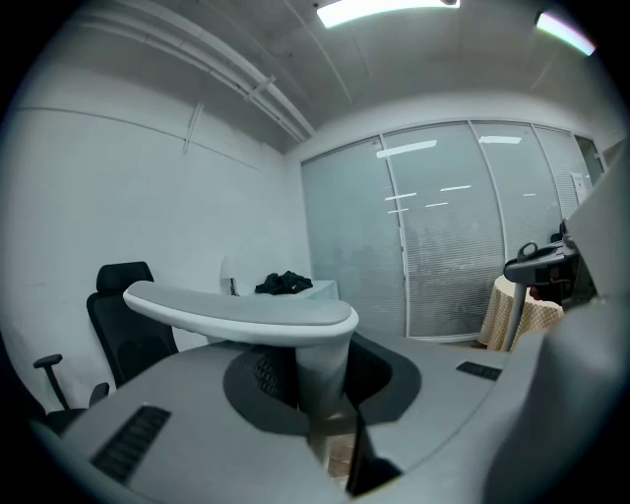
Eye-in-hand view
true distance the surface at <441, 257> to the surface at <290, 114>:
2.35 m
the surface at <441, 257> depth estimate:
1.22 m
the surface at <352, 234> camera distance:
1.63 m
